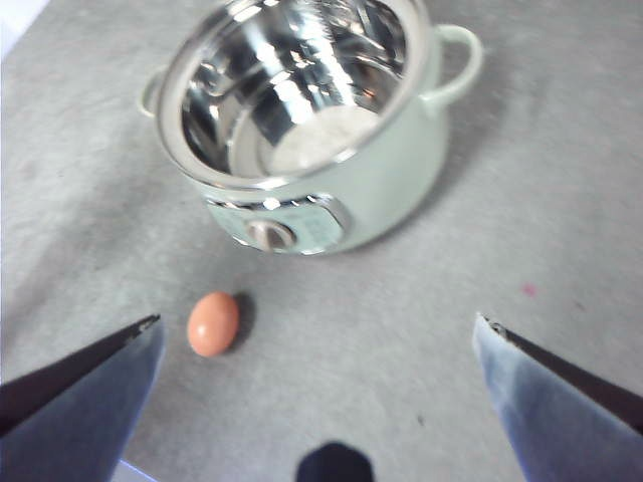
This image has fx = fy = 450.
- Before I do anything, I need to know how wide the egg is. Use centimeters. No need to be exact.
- Best guess: 4 cm.
